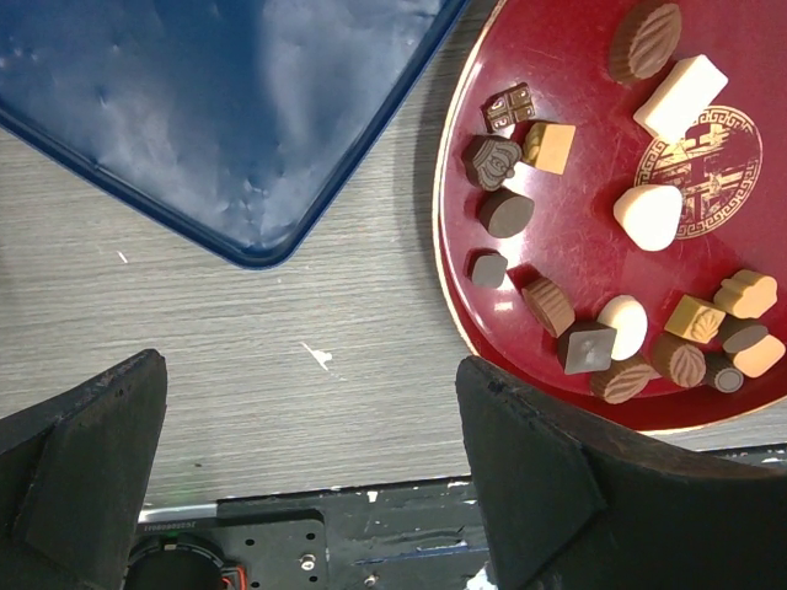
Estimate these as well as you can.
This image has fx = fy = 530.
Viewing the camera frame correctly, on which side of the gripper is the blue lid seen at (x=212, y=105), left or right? left
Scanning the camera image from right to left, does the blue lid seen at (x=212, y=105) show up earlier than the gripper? no
